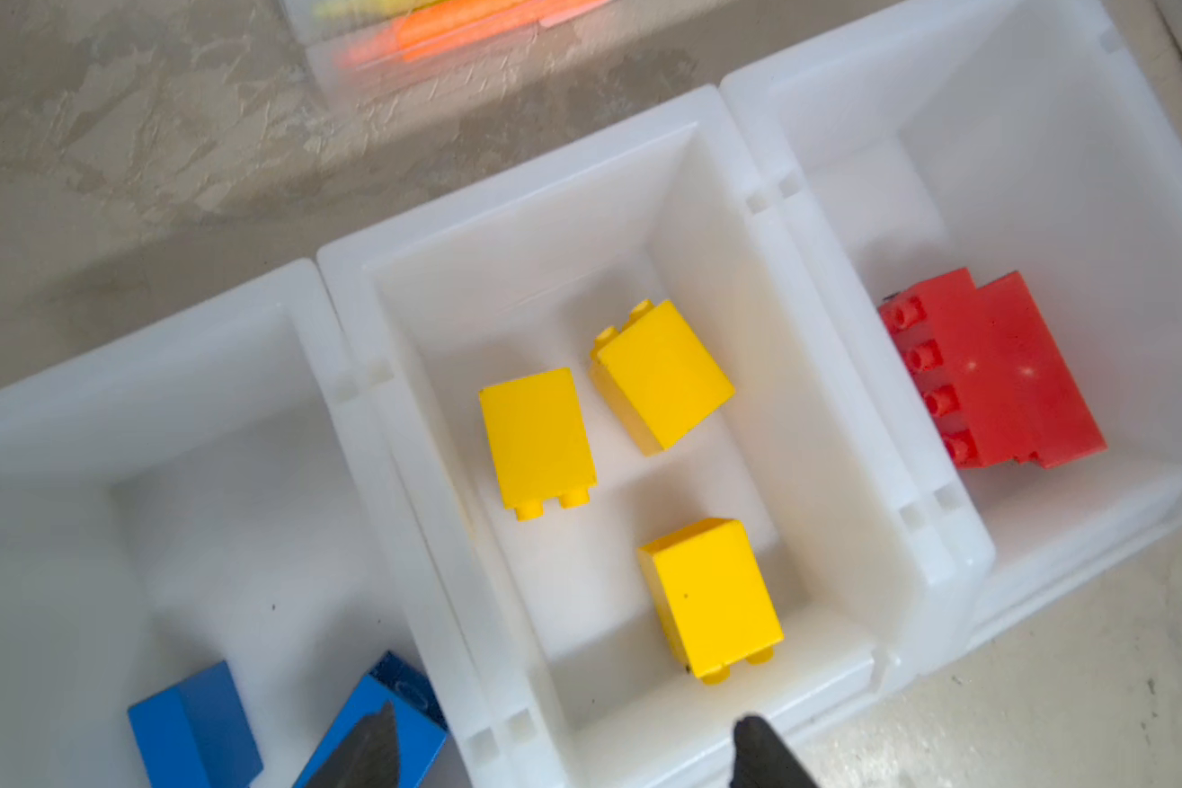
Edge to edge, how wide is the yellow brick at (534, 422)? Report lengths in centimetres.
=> It's about 3.1 cm across.
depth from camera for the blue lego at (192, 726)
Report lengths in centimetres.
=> Its depth is about 18.4 cm.
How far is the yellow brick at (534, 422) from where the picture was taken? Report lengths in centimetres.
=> About 19.8 cm.
